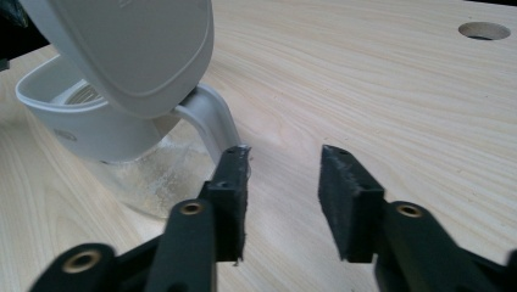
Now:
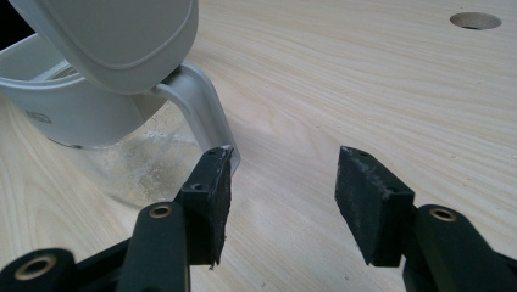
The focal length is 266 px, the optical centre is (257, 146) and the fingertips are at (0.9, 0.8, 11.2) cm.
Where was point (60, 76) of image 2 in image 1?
[80, 94]
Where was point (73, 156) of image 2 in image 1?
[93, 168]
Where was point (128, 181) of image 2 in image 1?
[144, 192]
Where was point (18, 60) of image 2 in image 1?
[42, 81]
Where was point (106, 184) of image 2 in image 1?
[123, 194]
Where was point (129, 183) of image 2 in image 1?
[145, 193]
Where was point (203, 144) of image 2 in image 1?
[215, 157]
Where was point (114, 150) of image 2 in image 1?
[133, 165]
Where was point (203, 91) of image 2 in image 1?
[216, 110]
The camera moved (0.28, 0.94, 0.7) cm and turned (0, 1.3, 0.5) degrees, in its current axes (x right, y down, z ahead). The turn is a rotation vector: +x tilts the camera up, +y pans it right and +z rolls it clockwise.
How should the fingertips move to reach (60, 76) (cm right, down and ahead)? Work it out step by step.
In image 1: (80, 94)
Lens distortion: small
With the camera's turn undone = (80, 94) rotated by (0, -1.3, -0.5) degrees = (71, 95)
Disparity in y = 95 − 76 = 19 px
Pixels from centre = 95 − 146 = -51 px
Depth = (focal length × move down − pixels from centre × move ahead) / disparity = (266 × 0.94 − (-51) × 0.7) / 19 = (250.04 − (-35.7)) / 19 = 285.74 / 19 = 15.0 cm
Right of the camera ≈ -11.2 cm
Down from the camera ≈ -4.1 cm
Offset = (right, down, depth) − fingertips = (-11.2, -4.1, 15.0) − (0.9, 0.8, 11.2) = (-12.1, -4.9, 3.8) cm
If I closed now, would that point be between the fingertips? no
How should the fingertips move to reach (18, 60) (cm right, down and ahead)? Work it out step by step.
In image 1: (42, 81)
Lens distortion: small
With the camera's turn undone = (42, 81) rotated by (0, -1.3, -0.5) degrees = (31, 82)
Disparity in y = 82 − 60 = 22 px
Pixels from centre = 82 − 146 = -64 px
Depth = (focal length × move down − pixels from centre × move ahead) / disparity = (266 × 0.94 − (-64) × 0.7) / 22 = (250.04 − (-44.8)) / 22 = 294.84 / 22 = 13.4 cm
Right of the camera ≈ -12.2 cm
Down from the camera ≈ -4.4 cm
Offset = (right, down, depth) − fingertips = (-12.2, -4.4, 13.4) − (0.9, 0.8, 11.2) = (-13.1, -5.2, 2.2) cm
If I closed now, would that point be between the fingertips? no
